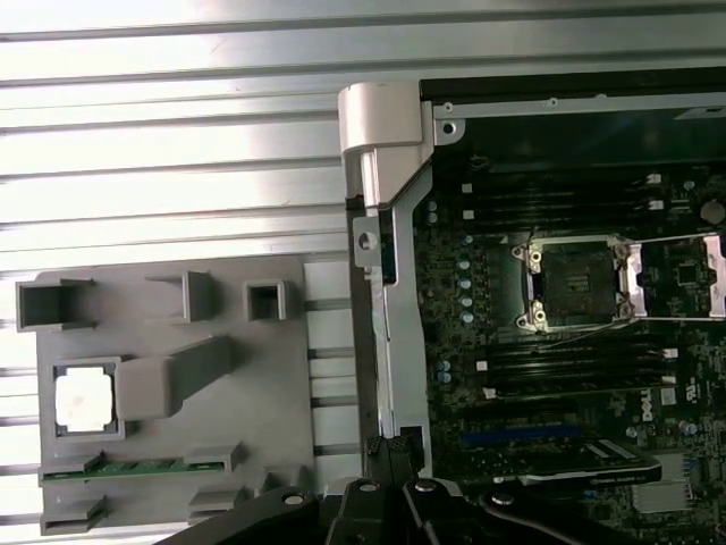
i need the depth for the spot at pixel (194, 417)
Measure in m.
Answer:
~0.362 m
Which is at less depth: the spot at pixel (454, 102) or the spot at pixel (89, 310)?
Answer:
the spot at pixel (454, 102)
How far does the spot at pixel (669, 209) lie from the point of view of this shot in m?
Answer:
~0.360 m
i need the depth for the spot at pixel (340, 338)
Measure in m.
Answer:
~0.372 m
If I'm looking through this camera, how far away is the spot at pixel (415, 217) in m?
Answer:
~0.354 m
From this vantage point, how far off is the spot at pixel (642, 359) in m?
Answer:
~0.351 m
